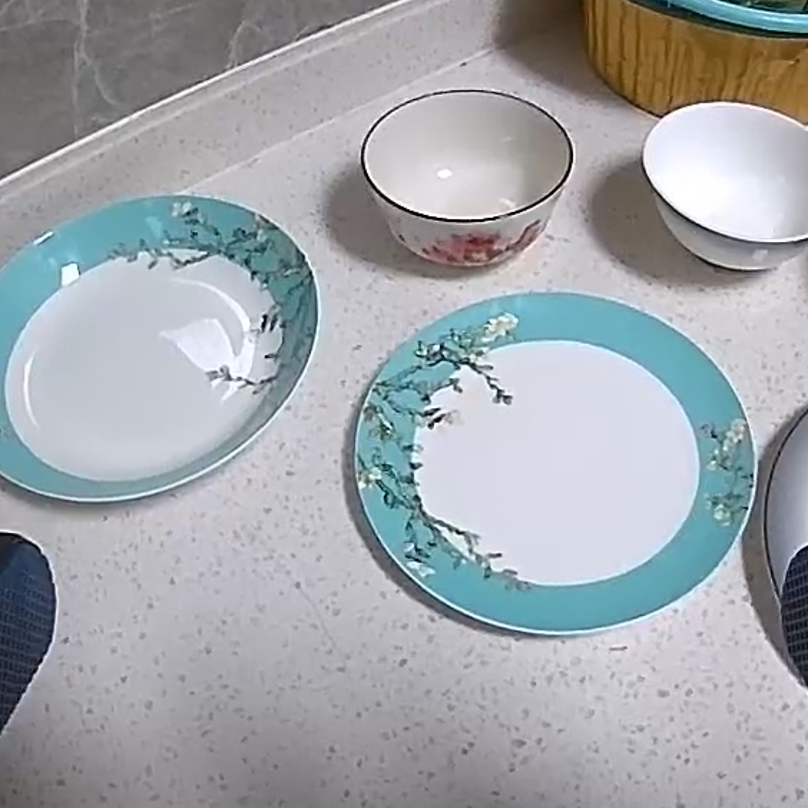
### Where in the image can you see a small teal floral plate? Don't guess: give "skip" if it isn't shown.
column 135, row 343

### Find a red-flowered bowl. Give the pixel, then the depth in mm. Don't guess: give "skip" if it isn't shown.
column 466, row 178, 582mm

